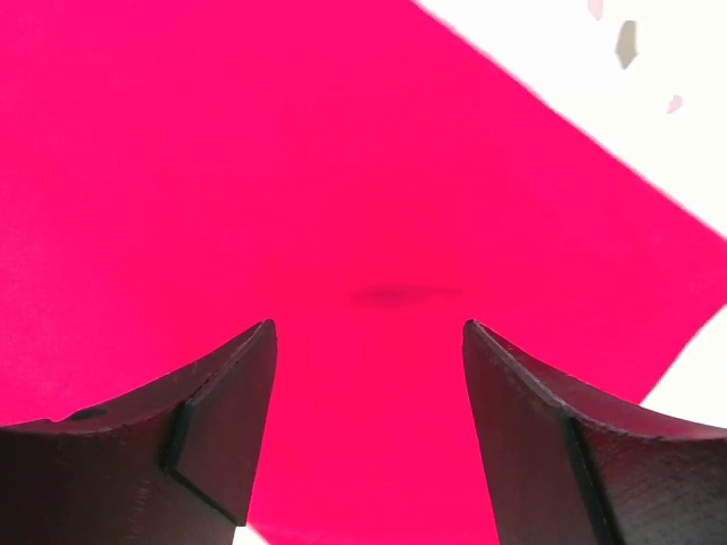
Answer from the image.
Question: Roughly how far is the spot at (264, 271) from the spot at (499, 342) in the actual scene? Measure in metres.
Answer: Around 0.126 m.

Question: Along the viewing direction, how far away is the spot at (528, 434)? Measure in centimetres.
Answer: Roughly 8.9 cm.

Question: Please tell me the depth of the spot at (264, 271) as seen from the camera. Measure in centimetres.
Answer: Somewhere near 21.2 cm.

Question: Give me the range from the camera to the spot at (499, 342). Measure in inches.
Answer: The spot at (499, 342) sits about 4.8 in away.

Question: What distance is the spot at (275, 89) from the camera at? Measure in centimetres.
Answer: 19.1 cm or so.

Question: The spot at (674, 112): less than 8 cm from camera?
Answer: no

